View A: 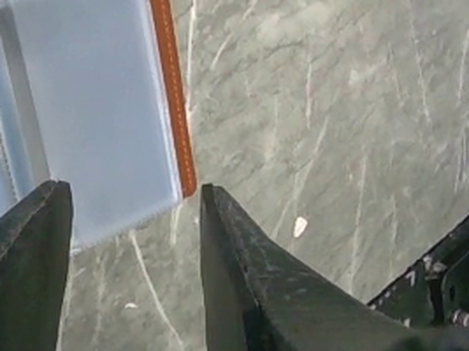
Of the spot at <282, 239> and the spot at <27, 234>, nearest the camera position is the spot at <27, 234>.
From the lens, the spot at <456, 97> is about 43.1 centimeters away.
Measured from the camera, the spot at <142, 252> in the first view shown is 28.4 centimeters away.
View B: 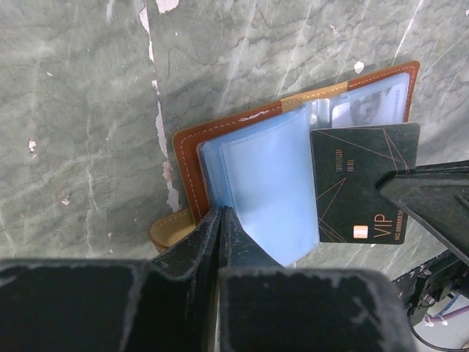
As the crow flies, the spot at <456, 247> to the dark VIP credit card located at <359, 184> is 6.1 centimeters.
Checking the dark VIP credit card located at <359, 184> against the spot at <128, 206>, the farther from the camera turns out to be the dark VIP credit card located at <359, 184>.
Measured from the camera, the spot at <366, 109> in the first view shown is 37.1 centimeters away.
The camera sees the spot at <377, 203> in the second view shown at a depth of 17.0 centimeters.
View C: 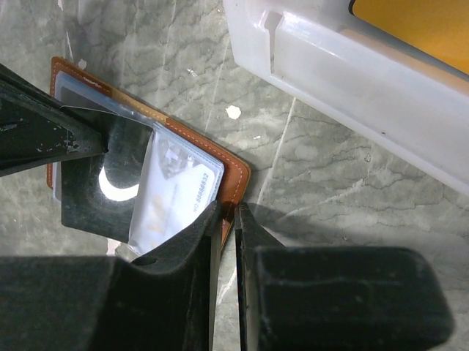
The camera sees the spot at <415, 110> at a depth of 6.8 centimeters.
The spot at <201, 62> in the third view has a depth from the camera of 14.0 centimeters.
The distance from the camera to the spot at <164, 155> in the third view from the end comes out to 26.6 centimeters.
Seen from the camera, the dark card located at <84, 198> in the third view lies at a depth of 18.9 centimeters.
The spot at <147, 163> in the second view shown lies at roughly 12.9 centimeters from the camera.
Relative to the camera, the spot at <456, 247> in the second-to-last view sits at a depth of 15.7 centimeters.
